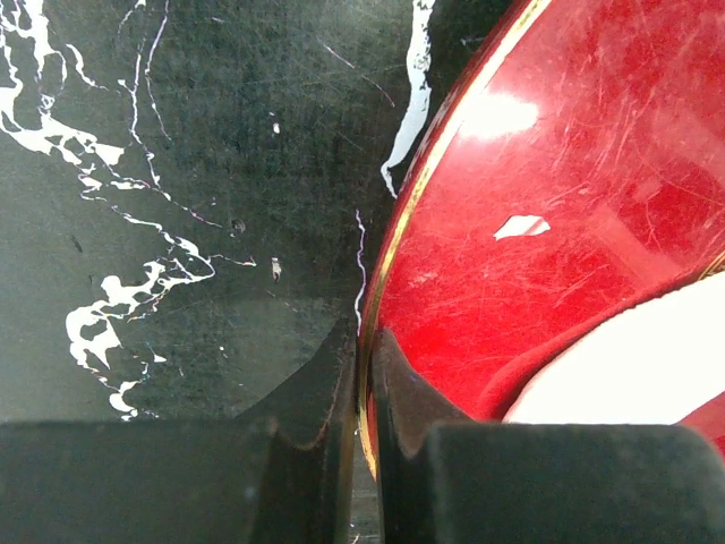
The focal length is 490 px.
Distance of the spot at pixel (196,334) from the lens, in inches?
6.5 inches

The spot at pixel (360,74) is less than 3 inches from camera, true? (yes/no)
no

Compute the depth of the spot at pixel (624,196) in camera coordinates. (in inches)
5.5 inches

I want the one farther from the camera, the spot at pixel (401,411) or the spot at pixel (392,231).
the spot at pixel (392,231)

What's the depth to the spot at pixel (83,280), in inches?
5.9 inches

Find the real distance, not the image one, between the spot at pixel (83,280) and the spot at pixel (196,334). (in inches)
1.5 inches

The spot at pixel (624,196) and the spot at pixel (412,32): distance, in inches?
3.0 inches

